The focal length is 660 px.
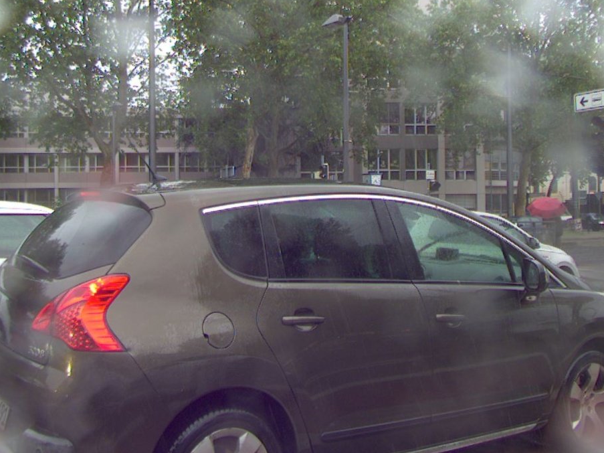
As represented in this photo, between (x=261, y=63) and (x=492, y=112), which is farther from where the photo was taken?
(x=492, y=112)

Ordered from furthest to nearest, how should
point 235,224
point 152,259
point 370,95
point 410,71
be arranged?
point 370,95, point 410,71, point 235,224, point 152,259

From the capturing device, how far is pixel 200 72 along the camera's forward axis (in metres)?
44.7

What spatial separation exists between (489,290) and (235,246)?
5.04 ft

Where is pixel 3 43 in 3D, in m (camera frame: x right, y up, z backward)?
(-14.24, 8.38, -29.73)

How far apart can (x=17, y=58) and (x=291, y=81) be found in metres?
14.2

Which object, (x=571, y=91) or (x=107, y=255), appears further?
(x=571, y=91)

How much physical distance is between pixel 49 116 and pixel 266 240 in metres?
36.6

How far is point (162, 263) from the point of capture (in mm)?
2687

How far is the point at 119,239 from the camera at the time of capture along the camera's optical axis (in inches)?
105

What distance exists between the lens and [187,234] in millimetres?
2815

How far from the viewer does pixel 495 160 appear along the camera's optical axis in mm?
63981

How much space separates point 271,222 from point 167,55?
40846 millimetres

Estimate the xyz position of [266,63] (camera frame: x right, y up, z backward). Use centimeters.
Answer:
(-200, 855, -3563)

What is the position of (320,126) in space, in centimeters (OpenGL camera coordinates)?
(117, 654, -4469)

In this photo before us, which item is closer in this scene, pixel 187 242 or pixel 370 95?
pixel 187 242

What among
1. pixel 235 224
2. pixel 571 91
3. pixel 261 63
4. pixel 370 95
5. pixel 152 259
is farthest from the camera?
pixel 370 95

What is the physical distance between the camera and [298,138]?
53.3 m

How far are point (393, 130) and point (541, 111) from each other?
15.4 m

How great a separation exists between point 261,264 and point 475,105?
1769 inches

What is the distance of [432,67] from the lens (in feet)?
150

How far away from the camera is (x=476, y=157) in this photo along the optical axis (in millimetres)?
62442

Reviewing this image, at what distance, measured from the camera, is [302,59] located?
3515 cm
